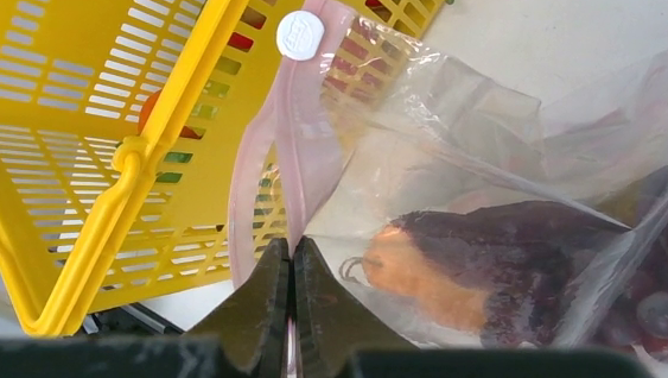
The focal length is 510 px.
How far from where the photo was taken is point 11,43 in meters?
0.462

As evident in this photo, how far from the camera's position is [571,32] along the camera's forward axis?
0.387 meters

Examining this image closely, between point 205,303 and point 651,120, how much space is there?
0.461 metres

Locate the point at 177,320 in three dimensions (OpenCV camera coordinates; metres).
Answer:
(-0.192, 0.158, 0.601)

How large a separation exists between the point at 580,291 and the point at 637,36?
191mm

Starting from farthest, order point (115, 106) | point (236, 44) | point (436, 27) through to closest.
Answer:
point (115, 106) → point (436, 27) → point (236, 44)

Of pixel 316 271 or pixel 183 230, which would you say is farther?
pixel 183 230

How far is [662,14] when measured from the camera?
35.7cm

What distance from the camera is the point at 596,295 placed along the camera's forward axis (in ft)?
0.984

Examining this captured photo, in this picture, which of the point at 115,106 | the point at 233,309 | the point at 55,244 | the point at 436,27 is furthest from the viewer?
the point at 115,106

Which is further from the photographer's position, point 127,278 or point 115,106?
point 115,106

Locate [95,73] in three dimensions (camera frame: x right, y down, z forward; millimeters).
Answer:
(-264, -128, 534)

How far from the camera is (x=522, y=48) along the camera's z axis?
1.330 feet

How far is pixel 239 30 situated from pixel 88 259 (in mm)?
161

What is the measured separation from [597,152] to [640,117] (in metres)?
0.036

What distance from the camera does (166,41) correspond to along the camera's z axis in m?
0.567

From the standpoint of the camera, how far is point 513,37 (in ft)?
1.347

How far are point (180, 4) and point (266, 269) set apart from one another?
1.692ft

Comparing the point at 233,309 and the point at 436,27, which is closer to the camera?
the point at 233,309

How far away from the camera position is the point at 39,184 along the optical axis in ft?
1.429

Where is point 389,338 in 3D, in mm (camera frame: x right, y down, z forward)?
(8, 23, 78)

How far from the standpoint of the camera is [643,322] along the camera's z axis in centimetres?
30.1
